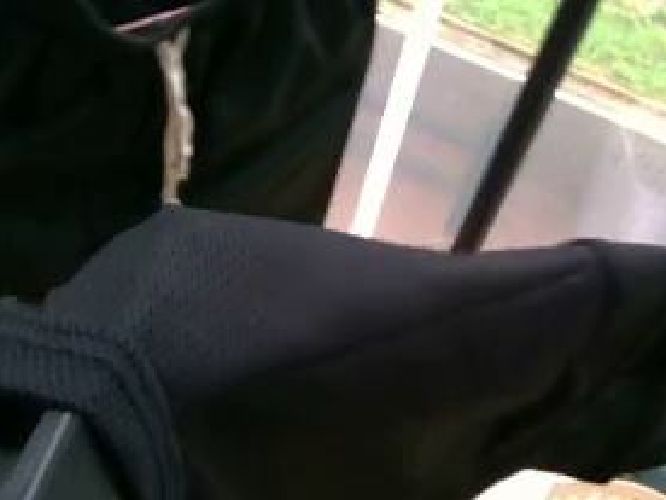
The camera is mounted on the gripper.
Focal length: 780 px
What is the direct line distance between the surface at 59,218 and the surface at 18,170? Best guess: 7.9 cm.
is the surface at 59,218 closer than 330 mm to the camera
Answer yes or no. no
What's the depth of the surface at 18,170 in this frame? I'd estimate 51.4 cm.
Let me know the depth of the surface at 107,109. The camera is 52.0 cm from the surface at 107,109.
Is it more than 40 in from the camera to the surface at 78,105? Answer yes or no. no
